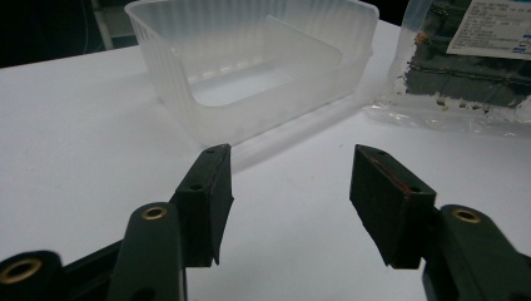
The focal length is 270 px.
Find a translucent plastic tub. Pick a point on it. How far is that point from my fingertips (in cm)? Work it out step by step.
Where the fingertips would meet: at (288, 168), depth ≈ 11.4 cm
Translucent plastic tub: at (253, 60), depth ≈ 36.8 cm
Forward = object depth - fingertip depth = 36.8 - 11.4 = 25.4 cm
Right of the fingertips ≈ -2.6 cm
Down from the fingertips ≈ -12.9 cm
Straight-line distance = sqrt(forward^2 + right^2 + down^2) = sqrt(25.4^2 + (-2.6)^2 + (-12.9)^2) = 28.6 cm
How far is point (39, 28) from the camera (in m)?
1.251
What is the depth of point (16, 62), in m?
1.379
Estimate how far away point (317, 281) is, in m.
0.168
